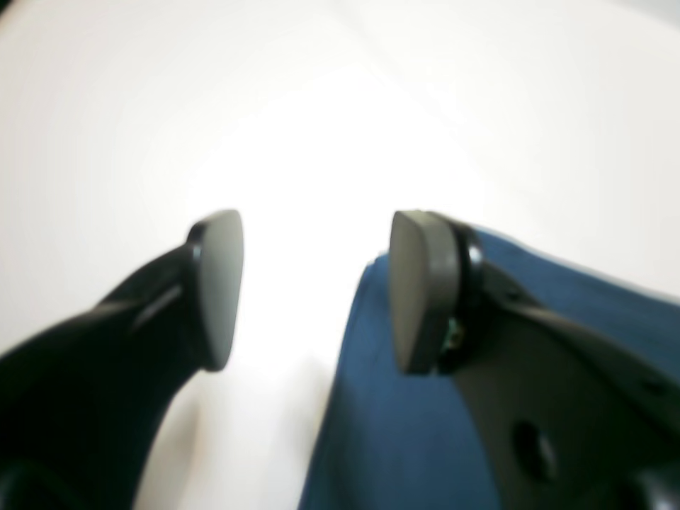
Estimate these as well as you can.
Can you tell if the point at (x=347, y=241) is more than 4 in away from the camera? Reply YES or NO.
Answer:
YES
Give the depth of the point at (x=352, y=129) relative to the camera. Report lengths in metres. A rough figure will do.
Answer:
0.27 m
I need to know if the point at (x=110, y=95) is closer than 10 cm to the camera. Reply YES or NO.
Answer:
NO
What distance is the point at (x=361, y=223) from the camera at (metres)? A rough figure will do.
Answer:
0.24 m
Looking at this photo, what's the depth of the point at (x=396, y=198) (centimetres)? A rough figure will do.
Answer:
25 cm
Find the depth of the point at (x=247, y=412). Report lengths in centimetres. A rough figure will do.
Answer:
19 cm
